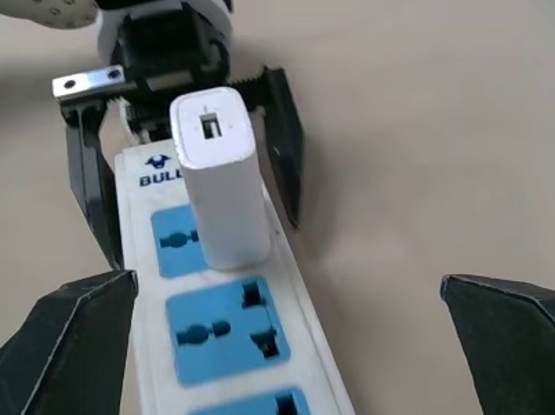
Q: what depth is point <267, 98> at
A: Depth: 10.0 inches.
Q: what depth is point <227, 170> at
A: Depth: 6.1 inches.
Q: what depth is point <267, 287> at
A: Depth: 7.1 inches.
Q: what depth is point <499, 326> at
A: Depth: 3.4 inches.
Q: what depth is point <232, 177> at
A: Depth: 6.2 inches.
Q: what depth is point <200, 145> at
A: Depth: 6.3 inches.
